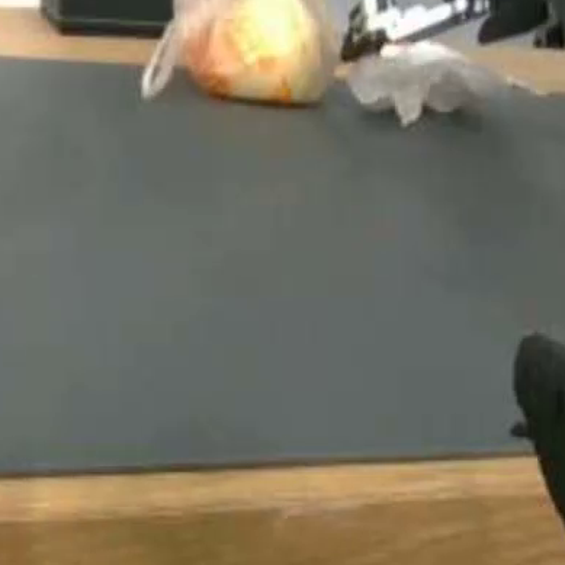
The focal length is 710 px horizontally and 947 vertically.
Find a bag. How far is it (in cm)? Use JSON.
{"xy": [249, 31], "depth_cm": 42.1}
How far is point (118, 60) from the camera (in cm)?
51.9
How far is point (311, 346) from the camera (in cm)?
19.2
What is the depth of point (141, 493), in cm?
13.9
